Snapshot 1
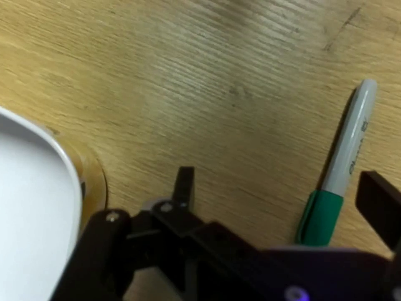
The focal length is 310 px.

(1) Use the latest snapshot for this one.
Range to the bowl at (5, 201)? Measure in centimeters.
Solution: 22.6
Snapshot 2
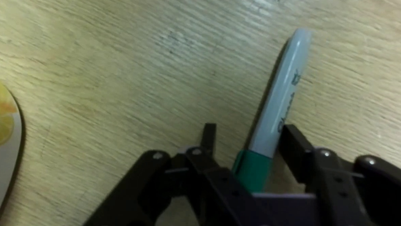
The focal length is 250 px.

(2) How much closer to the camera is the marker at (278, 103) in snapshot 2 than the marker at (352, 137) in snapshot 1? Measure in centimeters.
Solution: 5.0
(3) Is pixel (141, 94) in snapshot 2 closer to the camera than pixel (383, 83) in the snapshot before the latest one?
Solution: Yes.
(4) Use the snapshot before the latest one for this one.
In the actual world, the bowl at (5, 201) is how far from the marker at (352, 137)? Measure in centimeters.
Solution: 24.8
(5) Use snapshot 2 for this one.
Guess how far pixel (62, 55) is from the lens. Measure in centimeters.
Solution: 16.8
